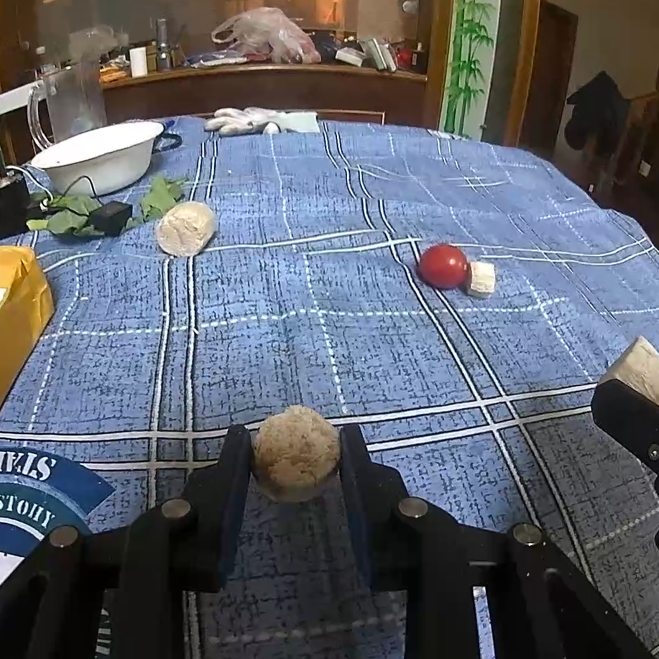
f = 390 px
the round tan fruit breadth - 2.5 cm
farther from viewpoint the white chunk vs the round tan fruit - the white chunk
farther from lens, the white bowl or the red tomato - the white bowl
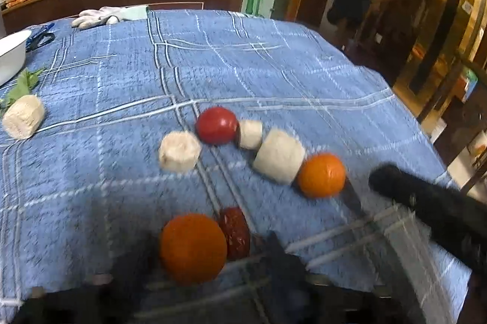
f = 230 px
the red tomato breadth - 3.2 cm
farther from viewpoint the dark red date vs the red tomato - the red tomato
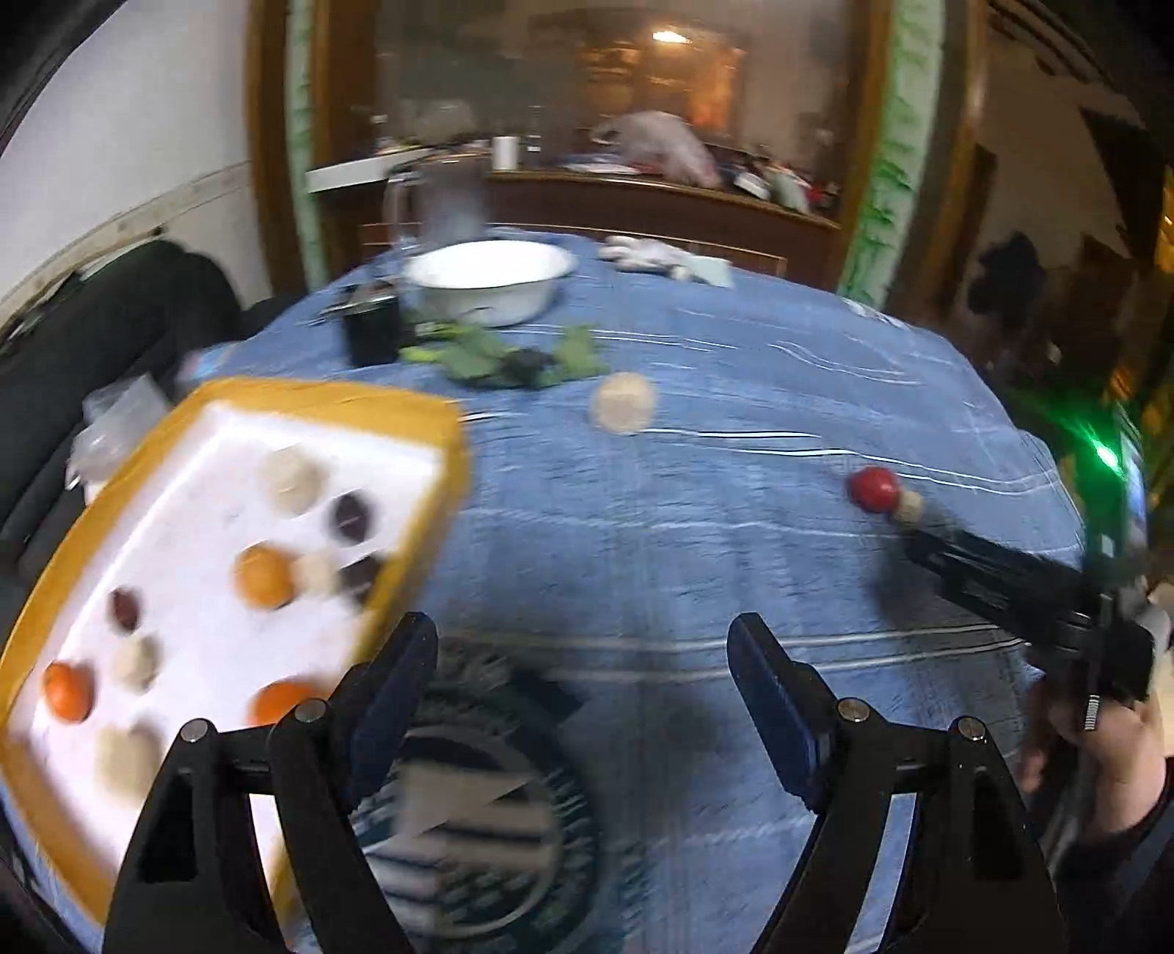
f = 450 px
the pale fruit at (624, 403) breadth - 3.6 cm
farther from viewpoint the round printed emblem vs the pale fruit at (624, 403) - the pale fruit
